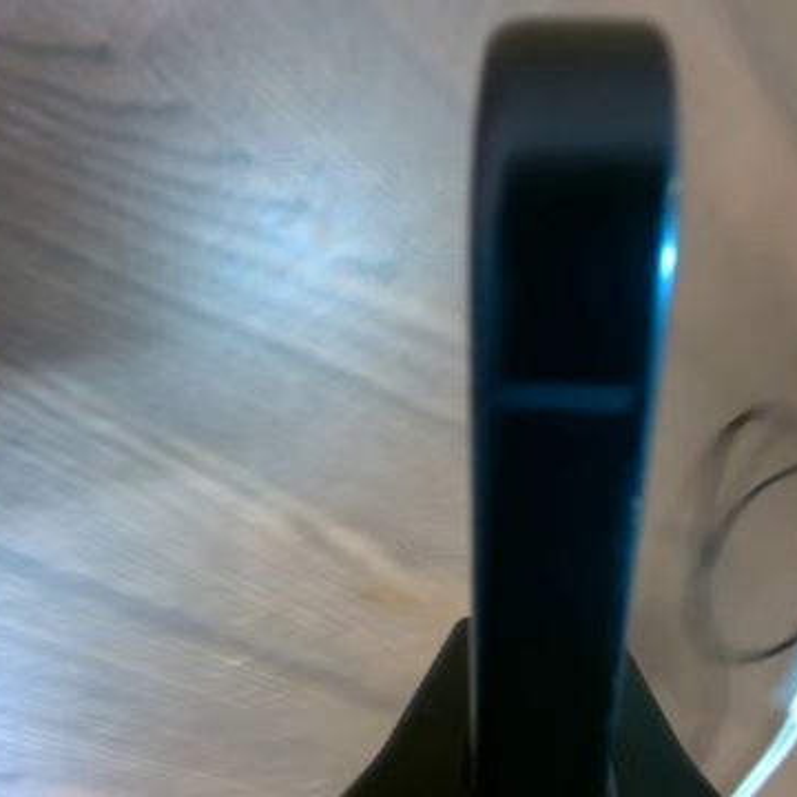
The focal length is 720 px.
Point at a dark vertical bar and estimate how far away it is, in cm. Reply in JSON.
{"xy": [574, 167], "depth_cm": 4.2}
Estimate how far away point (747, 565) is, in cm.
55.8
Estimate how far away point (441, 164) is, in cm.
35.6
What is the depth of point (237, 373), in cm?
32.9
